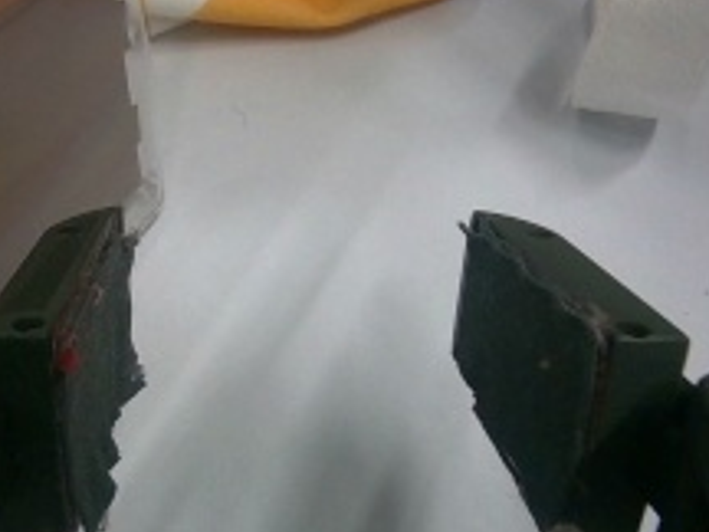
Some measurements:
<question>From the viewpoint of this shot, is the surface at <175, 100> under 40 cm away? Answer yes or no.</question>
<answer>yes</answer>
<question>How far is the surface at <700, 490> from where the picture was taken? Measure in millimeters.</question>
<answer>69 mm</answer>
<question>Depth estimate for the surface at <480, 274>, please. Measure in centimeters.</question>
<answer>9.5 cm</answer>
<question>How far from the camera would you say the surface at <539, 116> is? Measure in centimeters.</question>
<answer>18.4 cm</answer>
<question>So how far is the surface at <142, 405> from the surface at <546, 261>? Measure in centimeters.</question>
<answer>7.3 cm</answer>
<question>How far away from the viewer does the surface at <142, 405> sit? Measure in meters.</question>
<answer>0.122 m</answer>
